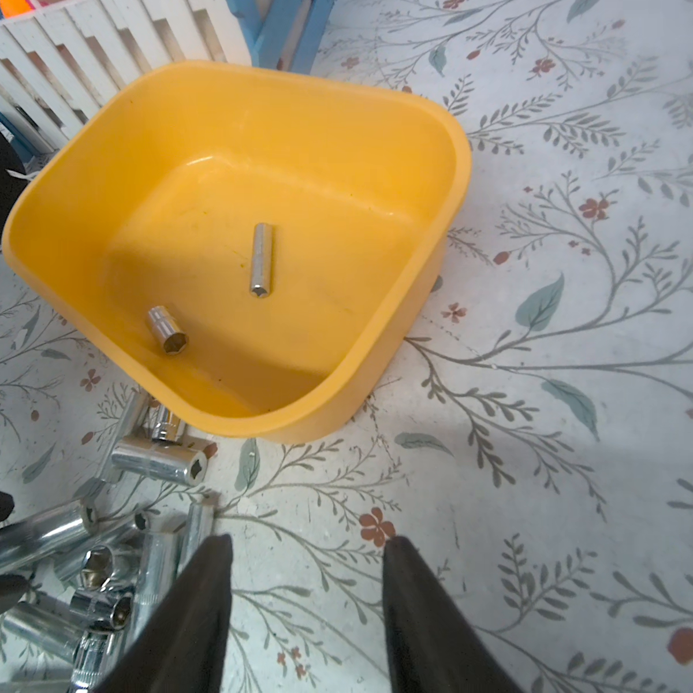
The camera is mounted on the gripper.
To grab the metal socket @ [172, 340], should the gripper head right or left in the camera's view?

left

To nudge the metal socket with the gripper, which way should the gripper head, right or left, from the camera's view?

left

